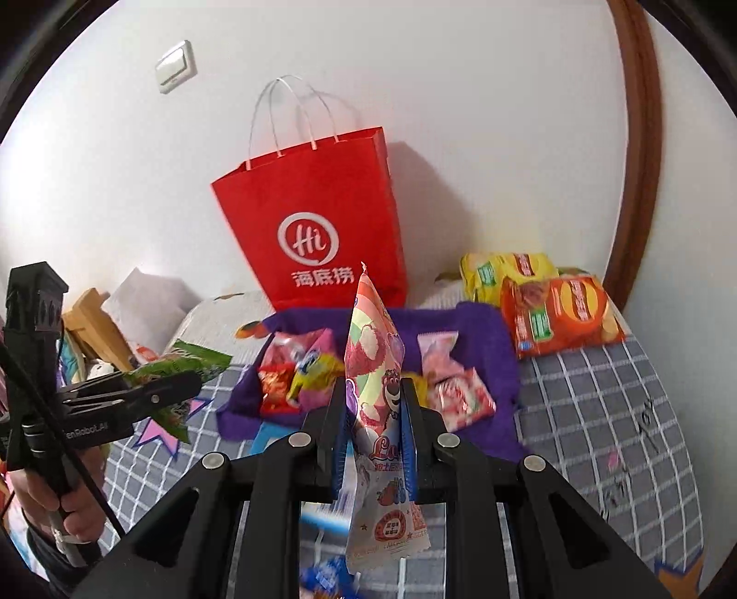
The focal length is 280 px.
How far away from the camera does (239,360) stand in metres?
0.441

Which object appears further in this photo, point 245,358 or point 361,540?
point 245,358

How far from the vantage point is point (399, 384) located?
0.108 meters

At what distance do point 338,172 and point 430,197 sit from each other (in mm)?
194

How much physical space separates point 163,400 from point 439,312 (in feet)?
1.142

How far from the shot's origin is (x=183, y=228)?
0.494m

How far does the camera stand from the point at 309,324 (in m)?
0.443

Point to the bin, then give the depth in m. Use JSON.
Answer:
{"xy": [479, 332], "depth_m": 0.360}

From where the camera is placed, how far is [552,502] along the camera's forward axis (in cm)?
5.1

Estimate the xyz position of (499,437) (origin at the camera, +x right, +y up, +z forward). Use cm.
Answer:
(12.5, -12.6, 24.6)

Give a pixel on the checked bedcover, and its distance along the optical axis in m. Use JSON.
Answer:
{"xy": [599, 392], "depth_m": 0.273}

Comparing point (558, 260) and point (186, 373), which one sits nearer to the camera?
point (186, 373)

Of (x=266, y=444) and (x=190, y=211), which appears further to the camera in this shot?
(x=190, y=211)

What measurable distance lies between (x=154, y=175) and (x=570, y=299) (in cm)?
78.4

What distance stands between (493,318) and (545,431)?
164 millimetres

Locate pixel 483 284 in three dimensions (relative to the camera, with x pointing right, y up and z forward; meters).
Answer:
(0.164, 0.043, 0.403)

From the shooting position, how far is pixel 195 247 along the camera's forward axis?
1.723 ft

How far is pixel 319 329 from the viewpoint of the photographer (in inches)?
17.33

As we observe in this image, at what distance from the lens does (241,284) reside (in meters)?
0.585

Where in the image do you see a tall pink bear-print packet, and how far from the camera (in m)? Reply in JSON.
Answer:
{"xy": [378, 401], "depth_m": 0.100}
